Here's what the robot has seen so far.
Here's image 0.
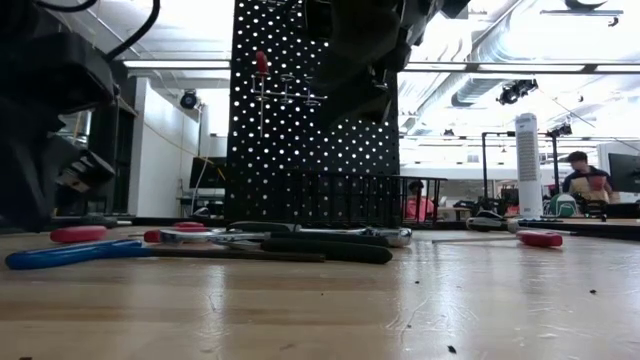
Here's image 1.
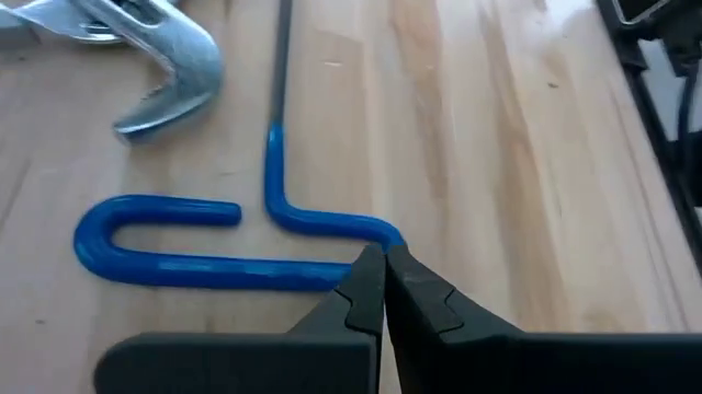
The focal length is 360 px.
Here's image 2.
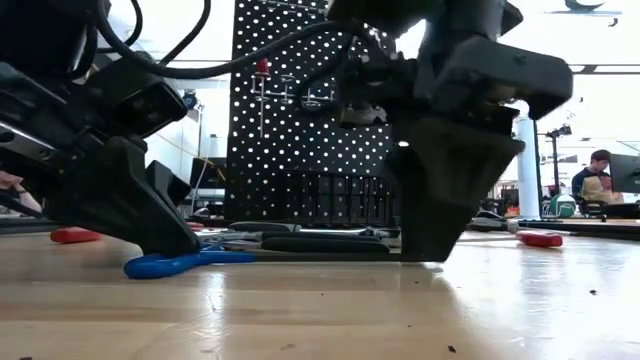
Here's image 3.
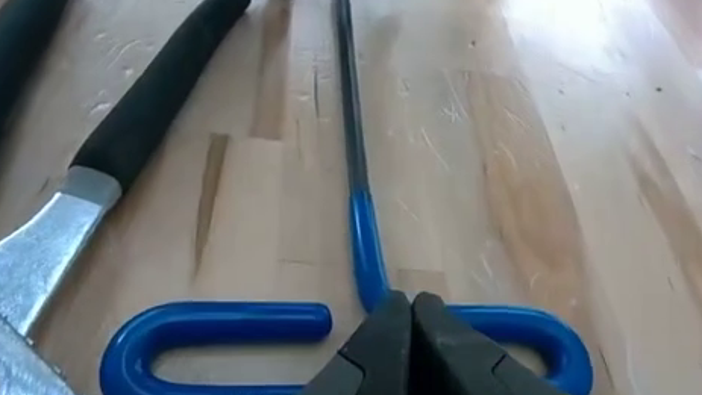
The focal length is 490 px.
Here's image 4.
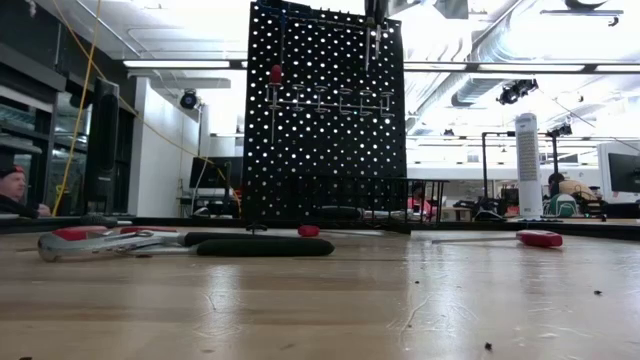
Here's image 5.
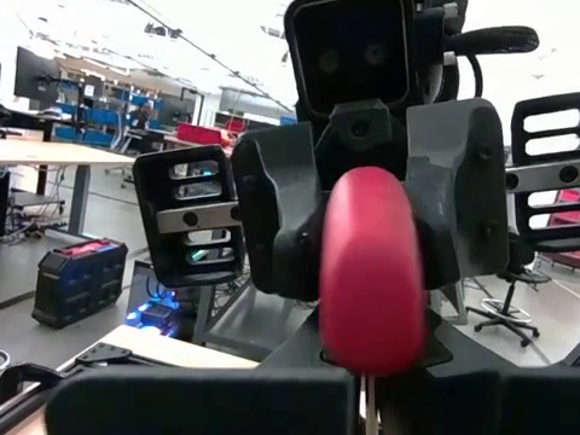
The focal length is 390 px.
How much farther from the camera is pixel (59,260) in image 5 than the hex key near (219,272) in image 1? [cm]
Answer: 203.3 cm
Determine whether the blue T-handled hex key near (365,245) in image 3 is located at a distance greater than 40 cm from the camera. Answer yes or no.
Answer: no
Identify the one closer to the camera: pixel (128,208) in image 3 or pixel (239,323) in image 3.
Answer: pixel (239,323) in image 3
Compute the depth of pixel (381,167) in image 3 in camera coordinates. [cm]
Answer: around 18.6 cm
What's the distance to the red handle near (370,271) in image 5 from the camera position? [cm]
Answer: around 5.7 cm
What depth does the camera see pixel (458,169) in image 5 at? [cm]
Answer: around 12.0 cm
